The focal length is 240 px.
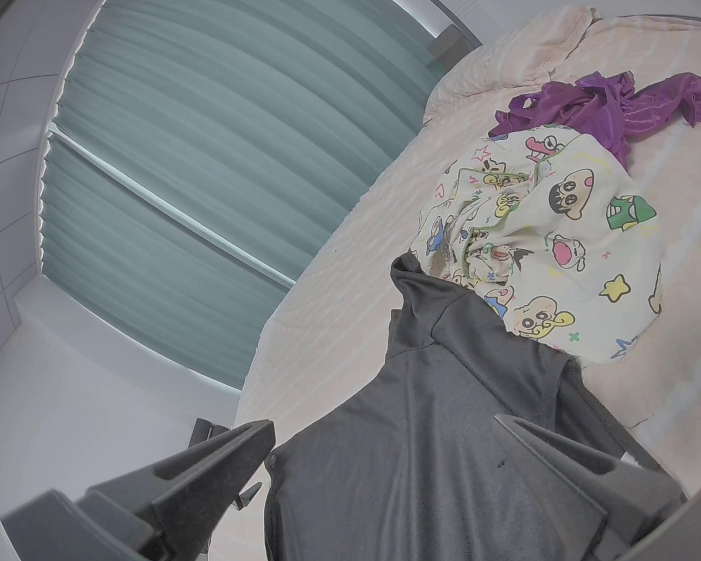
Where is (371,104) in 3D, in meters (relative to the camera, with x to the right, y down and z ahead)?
(0.098, -0.995, 1.187)

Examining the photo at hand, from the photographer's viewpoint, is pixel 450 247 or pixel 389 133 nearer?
pixel 450 247

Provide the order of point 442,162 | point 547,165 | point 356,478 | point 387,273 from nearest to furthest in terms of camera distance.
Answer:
1. point 547,165
2. point 356,478
3. point 387,273
4. point 442,162

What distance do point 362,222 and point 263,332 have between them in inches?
39.78

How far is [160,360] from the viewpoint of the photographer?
6.680ft

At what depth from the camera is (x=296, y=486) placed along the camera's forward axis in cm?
32.6

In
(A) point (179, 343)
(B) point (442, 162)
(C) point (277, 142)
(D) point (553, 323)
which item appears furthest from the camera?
(A) point (179, 343)

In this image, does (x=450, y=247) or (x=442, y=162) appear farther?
(x=442, y=162)

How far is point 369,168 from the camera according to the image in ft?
4.488

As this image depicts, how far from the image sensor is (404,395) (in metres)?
0.263

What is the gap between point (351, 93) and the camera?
1.151 m

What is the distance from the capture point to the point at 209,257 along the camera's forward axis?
160.2 cm

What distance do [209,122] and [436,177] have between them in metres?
1.378

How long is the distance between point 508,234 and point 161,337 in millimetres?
2661

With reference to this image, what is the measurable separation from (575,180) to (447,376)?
0.744ft

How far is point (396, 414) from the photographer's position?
25.7 centimetres

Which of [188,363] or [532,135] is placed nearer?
[532,135]

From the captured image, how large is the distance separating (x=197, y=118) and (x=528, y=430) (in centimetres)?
176.5

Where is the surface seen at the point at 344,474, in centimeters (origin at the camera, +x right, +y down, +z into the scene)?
(-1.5, 26.4, 26.5)

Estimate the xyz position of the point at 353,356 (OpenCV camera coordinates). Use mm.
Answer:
(5, 138, 423)

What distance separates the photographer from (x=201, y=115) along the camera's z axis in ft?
3.717

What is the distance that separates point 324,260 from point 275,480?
0.843 meters

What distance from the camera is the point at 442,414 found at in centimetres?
20.8
